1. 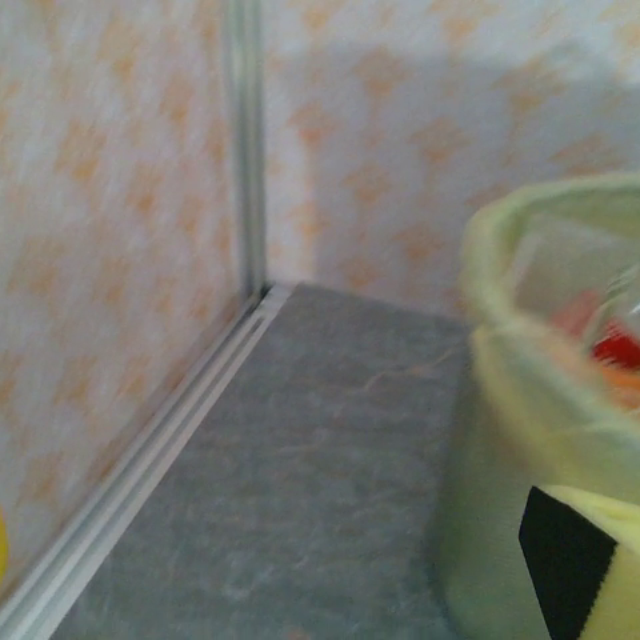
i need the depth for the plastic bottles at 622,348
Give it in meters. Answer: About 0.321 m.
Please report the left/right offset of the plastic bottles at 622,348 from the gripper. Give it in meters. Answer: Right by 0.223 m.
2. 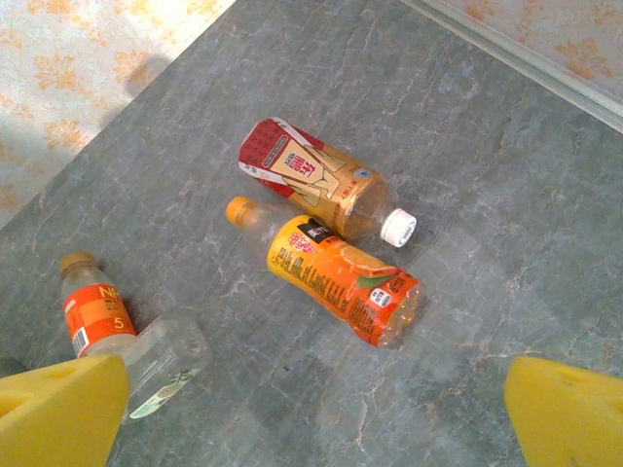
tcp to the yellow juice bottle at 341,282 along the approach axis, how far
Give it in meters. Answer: About 0.183 m.
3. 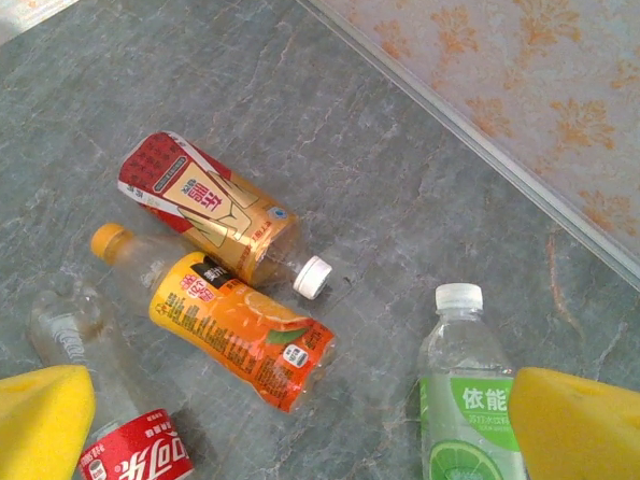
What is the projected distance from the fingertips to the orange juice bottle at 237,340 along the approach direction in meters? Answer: About 0.149 m.
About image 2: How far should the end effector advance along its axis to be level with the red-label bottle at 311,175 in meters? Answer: About 0.256 m.
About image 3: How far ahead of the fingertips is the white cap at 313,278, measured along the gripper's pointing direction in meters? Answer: About 0.190 m.
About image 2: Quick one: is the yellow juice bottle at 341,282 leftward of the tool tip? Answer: No.
